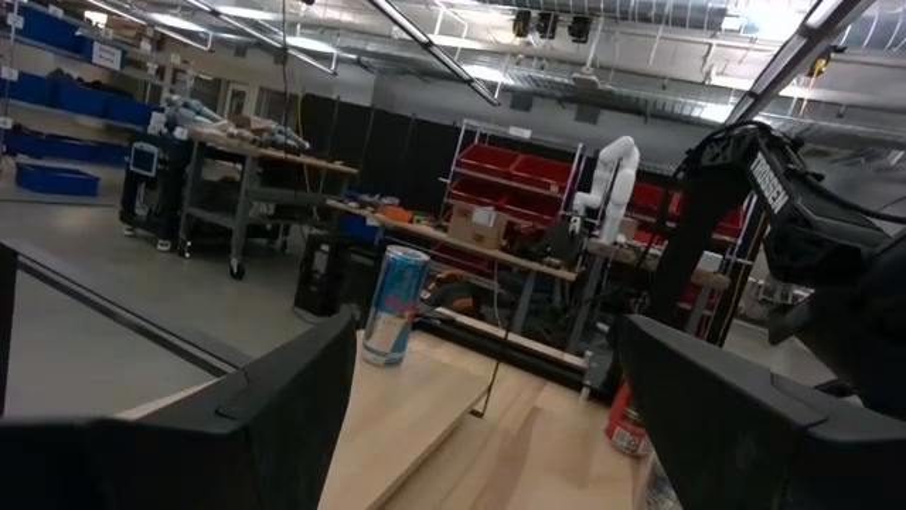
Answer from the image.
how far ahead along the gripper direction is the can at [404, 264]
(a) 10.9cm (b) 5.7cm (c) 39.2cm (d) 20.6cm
c

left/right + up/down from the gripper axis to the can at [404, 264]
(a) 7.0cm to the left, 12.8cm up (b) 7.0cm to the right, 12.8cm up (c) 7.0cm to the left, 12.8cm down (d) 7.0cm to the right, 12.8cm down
c

